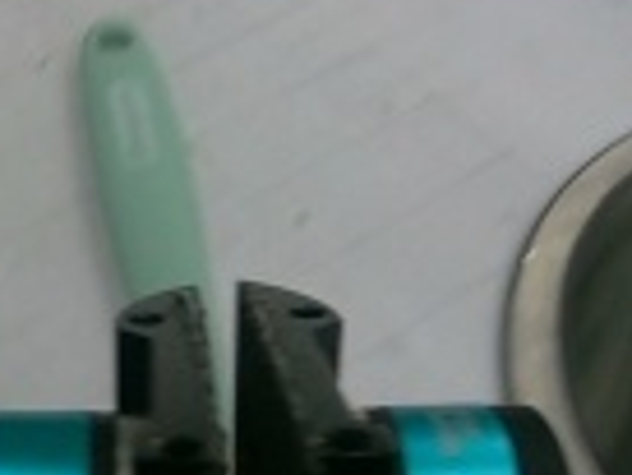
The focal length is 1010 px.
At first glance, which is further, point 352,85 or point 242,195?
point 352,85

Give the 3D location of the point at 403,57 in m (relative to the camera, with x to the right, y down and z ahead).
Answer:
(0.017, -0.038, 0.224)

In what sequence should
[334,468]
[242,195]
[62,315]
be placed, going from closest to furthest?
[334,468]
[62,315]
[242,195]

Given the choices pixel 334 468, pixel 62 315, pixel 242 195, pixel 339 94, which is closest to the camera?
pixel 334 468

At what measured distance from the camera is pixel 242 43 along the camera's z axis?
224mm

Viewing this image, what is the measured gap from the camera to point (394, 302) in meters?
0.18

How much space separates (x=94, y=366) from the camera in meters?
0.17

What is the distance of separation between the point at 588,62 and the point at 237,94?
7.3cm

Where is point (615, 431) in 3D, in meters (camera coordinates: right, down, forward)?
(0.045, 0.030, 0.164)

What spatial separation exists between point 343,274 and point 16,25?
3.84 inches

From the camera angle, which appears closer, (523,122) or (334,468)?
(334,468)

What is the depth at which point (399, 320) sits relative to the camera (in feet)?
0.59

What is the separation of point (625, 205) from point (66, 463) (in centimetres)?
14.3

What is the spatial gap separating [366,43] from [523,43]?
3.3 centimetres

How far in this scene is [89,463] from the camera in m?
0.08

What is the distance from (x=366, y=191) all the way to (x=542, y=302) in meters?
0.04

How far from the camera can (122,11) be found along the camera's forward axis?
228 millimetres

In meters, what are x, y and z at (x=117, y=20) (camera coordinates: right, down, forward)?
(-0.044, -0.048, 0.223)

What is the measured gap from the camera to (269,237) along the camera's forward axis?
188 mm

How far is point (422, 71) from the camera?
0.22 metres

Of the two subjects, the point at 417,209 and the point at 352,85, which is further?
the point at 352,85

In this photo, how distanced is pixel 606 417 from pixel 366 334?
0.129 feet

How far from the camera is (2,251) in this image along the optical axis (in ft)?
0.59
